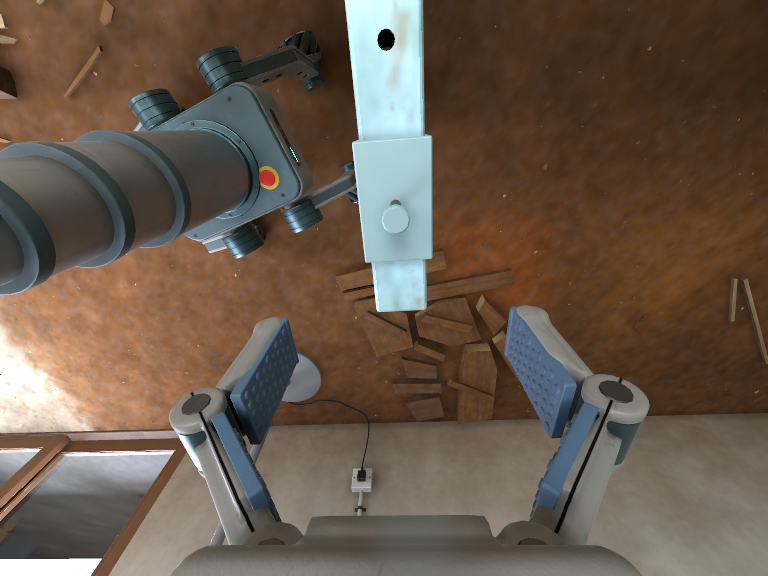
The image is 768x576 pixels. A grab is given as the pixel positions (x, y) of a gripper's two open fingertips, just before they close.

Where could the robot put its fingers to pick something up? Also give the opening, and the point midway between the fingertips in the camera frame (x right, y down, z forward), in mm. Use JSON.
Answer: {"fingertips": [[368, 210], [423, 208]], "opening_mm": 39, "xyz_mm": [8, -56, 218]}

